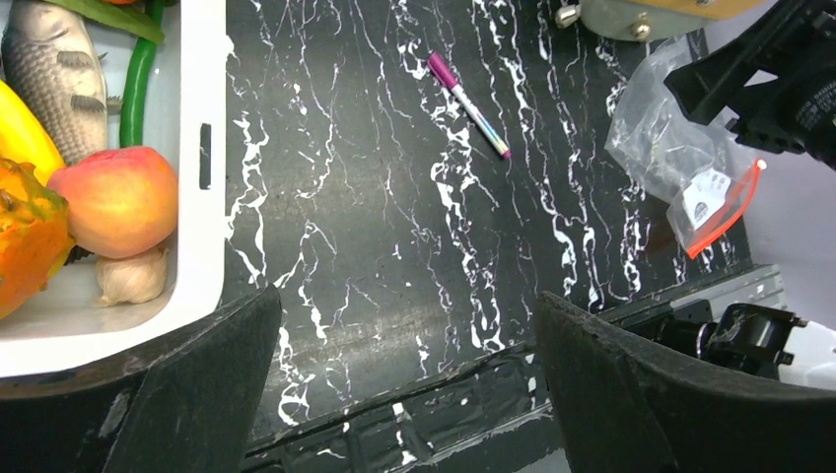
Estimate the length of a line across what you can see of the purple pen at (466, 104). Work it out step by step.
Physical size ≈ 14.0 cm
Opposite edges: (430, 56), (507, 158)
Size in pixels = √((507 − 430)² + (158 − 56)²) = 128 px
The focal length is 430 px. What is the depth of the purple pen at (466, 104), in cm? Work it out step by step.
Distance from the camera = focal length × physical size ÷ size in pixels = 430 × 14.0 ÷ 128 = 47.0 cm
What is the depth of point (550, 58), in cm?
53.3
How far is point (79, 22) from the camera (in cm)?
30.3
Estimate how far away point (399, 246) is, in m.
0.433
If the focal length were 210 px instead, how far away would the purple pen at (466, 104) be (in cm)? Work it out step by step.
Distance from the camera = focal length × physical size ÷ size in pixels = 210 × 14.0 ÷ 128 = 23.0 cm
